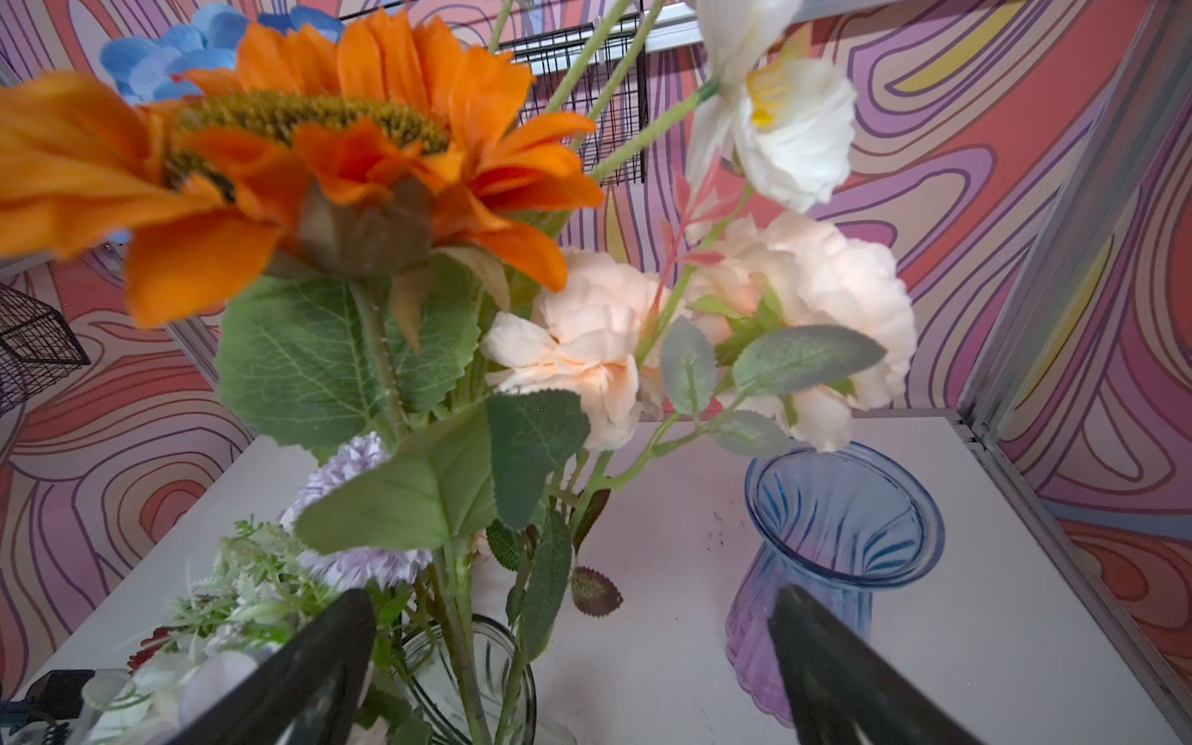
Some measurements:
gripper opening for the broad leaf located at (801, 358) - 1.9 cm
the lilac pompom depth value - 14.9 cm
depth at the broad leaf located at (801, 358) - 12.3 cm
